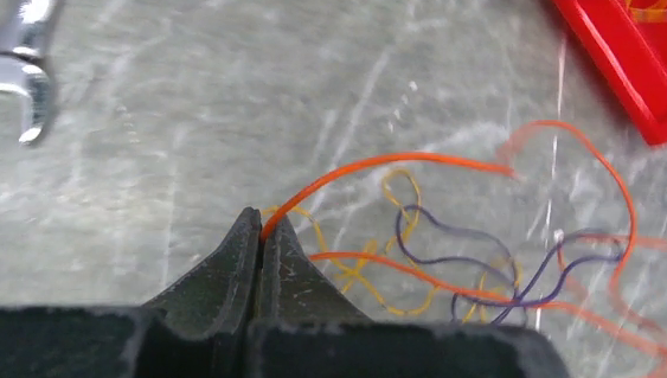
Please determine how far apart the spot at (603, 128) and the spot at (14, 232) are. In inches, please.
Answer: 13.7 in
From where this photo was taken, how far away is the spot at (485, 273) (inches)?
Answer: 12.0 in
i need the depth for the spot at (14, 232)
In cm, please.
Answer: 22.8 cm
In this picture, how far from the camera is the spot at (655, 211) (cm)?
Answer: 35.0 cm
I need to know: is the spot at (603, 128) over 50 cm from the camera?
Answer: no
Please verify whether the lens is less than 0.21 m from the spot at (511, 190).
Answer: no
